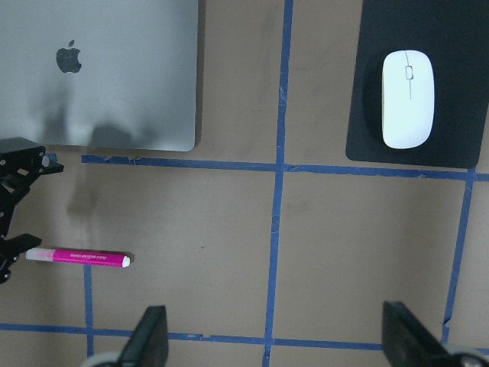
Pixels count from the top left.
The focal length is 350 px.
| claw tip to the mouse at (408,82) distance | 0.341 metres |
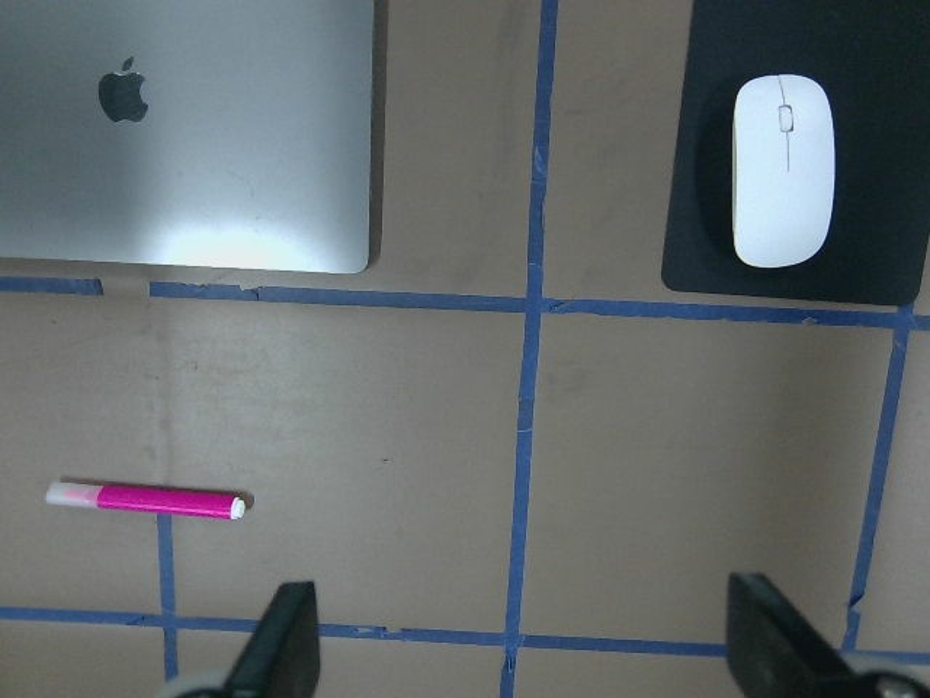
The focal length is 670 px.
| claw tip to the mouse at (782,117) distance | 0.344 metres |
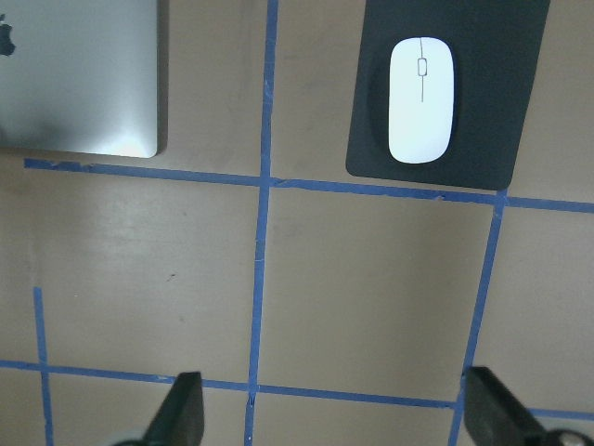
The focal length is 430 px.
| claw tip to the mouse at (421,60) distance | 0.316 metres |
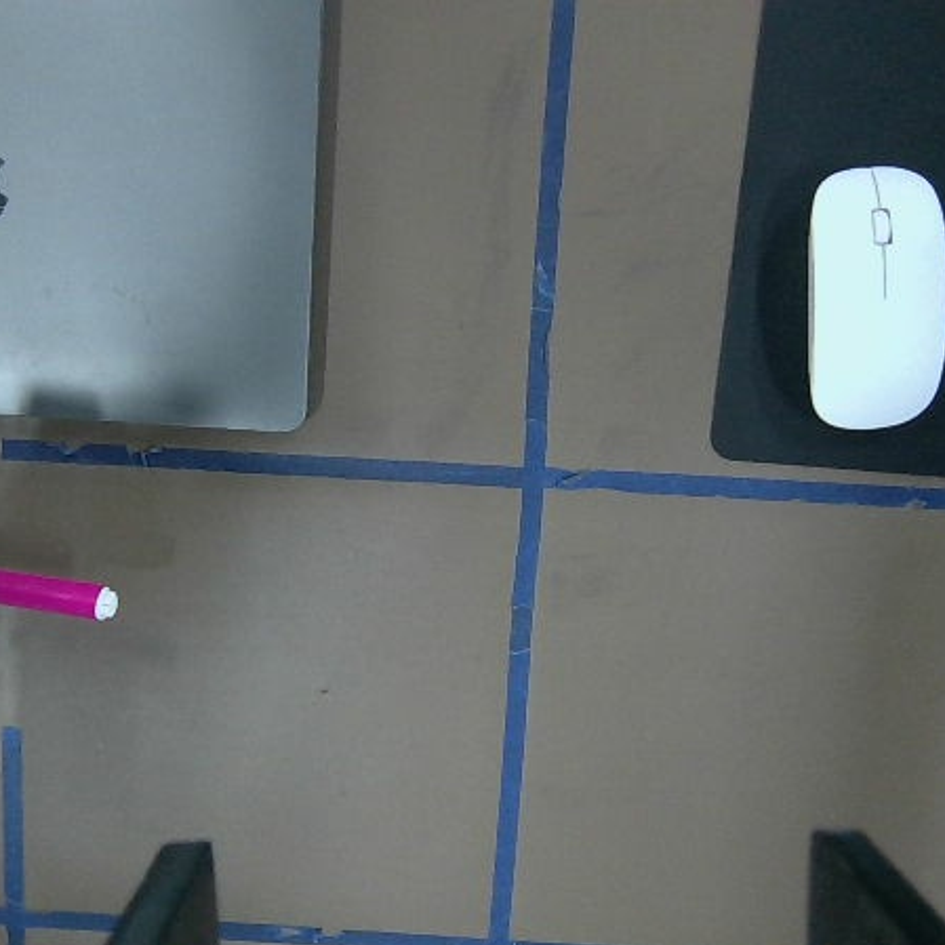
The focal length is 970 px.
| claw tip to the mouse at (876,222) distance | 0.355 metres |
